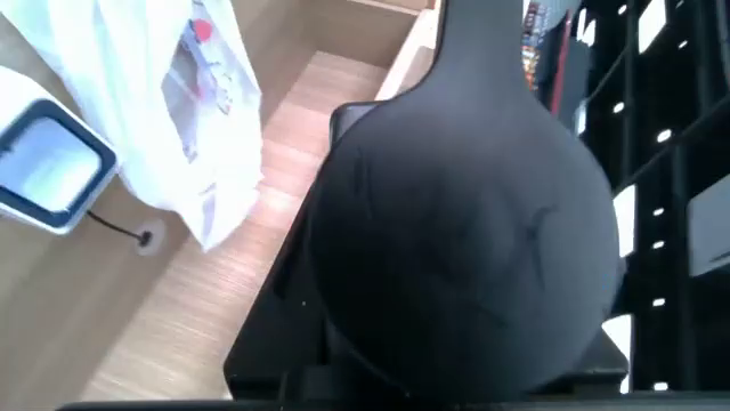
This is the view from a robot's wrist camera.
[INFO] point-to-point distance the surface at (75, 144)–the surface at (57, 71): 7.6 centimetres.
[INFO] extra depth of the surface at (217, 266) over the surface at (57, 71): 27.6 centimetres.
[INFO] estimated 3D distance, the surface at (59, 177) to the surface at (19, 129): 5.1 centimetres.
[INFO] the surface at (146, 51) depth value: 32.3 centimetres.
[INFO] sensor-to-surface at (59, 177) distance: 31.9 centimetres.
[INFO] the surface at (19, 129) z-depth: 28.1 centimetres.
